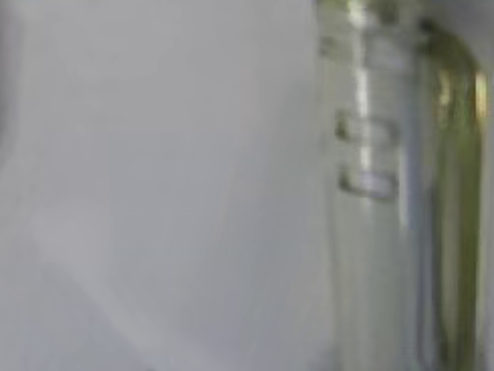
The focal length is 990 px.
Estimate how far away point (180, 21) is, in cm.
9.7
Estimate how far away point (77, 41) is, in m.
0.098
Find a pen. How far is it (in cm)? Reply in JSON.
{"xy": [404, 101], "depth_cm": 9.2}
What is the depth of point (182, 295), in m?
0.109
